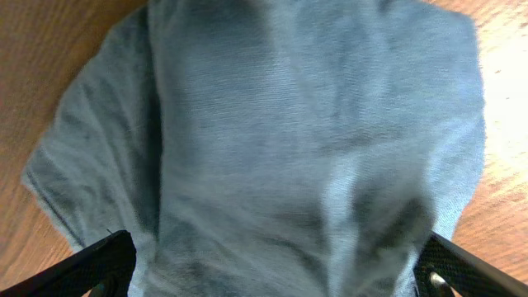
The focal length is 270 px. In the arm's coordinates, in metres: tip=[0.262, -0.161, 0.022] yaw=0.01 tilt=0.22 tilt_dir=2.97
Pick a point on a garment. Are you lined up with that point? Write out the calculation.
Garment: at (262, 139)
Spot straight below the gripper: (270, 214)
Gap right in the image ≈ -0.005 m
Gap up in the image ≈ 0.033 m
Image right, in the arm's axes = (cos(yaw), sin(yaw)) = (cos(0.01), sin(0.01)) = (1.000, 0.010)
Image up, in the arm's axes = (-sin(yaw), cos(yaw)) = (-0.010, 1.000)
Move = gap right × image right + gap up × image up = -0.005 × (1.000, 0.010) + 0.033 × (-0.010, 1.000) = (-0.005, 0.033) m
Goal = tip + move = (0.262, -0.161) + (-0.005, 0.033) = (0.257, -0.128) m
Length of the move = √((-0.005)² + 0.033²) = 0.033 m
Lined up (within 0.02 m)? 0.033 ≥ 0.02, so no
